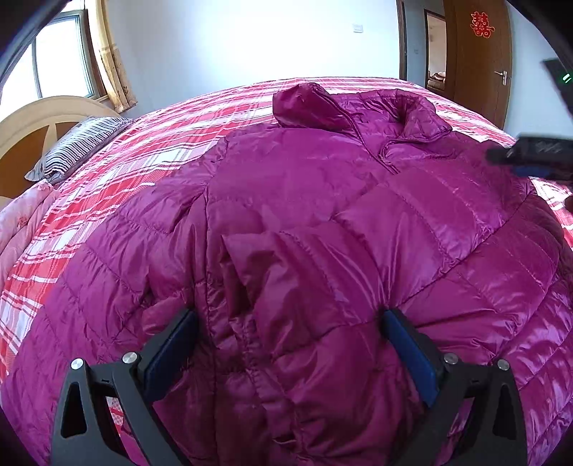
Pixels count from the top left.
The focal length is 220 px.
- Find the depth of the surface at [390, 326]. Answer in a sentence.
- The surface at [390, 326] sits 3 inches from the camera.
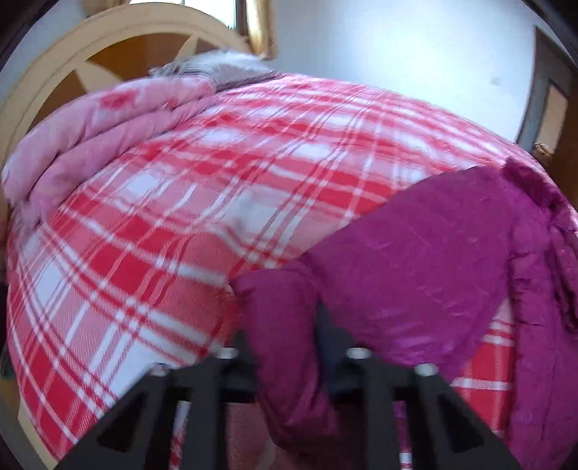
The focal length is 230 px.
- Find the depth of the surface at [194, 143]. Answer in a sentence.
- The surface at [194, 143] sits 13 inches from the camera.
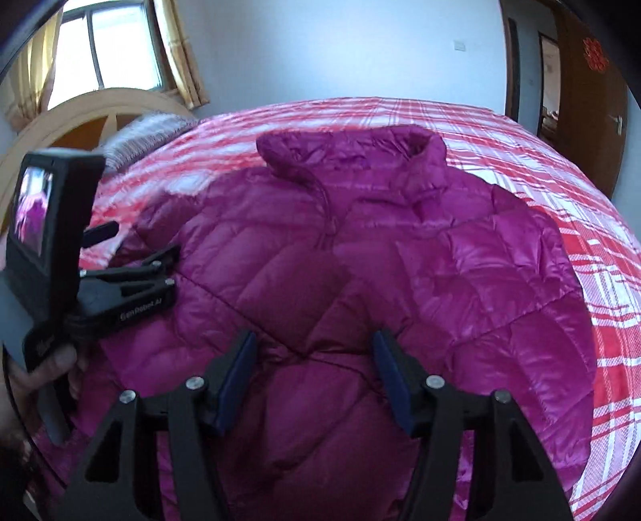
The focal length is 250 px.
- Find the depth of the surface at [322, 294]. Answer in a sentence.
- The surface at [322, 294] sits 5 inches from the camera.
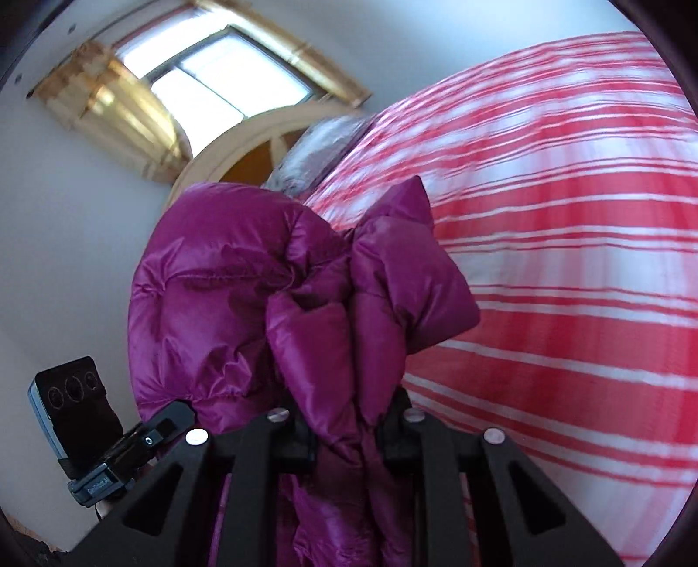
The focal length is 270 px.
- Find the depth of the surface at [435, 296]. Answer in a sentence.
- The surface at [435, 296] sits 4 inches from the camera.
